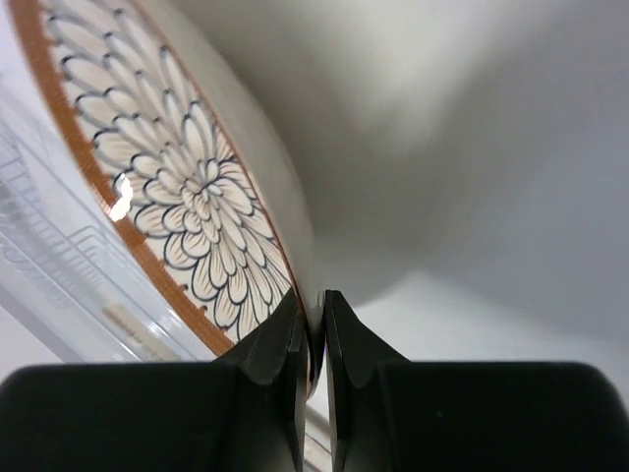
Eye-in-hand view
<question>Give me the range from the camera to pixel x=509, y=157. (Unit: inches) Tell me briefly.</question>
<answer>Pixel x=509, y=157 has a depth from the camera of 4.4 in.</answer>
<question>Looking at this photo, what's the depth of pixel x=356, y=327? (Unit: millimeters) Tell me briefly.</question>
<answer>In camera coordinates, pixel x=356, y=327 has a depth of 101 mm.</answer>
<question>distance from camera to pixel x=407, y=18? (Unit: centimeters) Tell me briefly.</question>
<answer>Pixel x=407, y=18 is at a depth of 10.4 cm.</answer>
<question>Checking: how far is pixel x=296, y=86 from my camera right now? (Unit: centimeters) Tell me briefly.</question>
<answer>In camera coordinates, pixel x=296, y=86 has a depth of 14.1 cm.</answer>
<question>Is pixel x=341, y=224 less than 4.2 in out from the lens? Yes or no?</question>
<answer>no</answer>
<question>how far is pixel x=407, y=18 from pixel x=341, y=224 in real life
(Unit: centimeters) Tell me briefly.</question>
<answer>Measured point to point, pixel x=341, y=224 and pixel x=407, y=18 are 9.1 cm apart.</answer>
